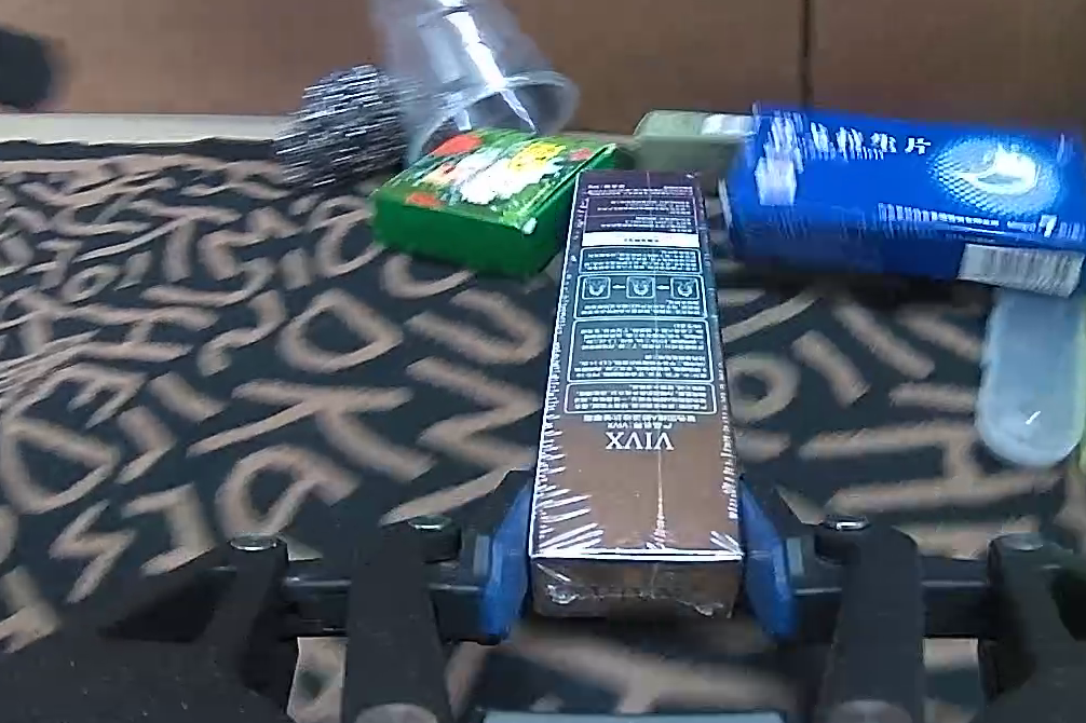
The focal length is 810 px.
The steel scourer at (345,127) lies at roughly twenty-nine centimetres from the camera.
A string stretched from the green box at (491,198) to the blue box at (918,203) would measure thirteen centimetres.
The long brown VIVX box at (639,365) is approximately three centimetres in width.
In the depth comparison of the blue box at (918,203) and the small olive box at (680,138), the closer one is the blue box.
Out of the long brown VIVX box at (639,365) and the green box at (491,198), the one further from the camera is the green box.
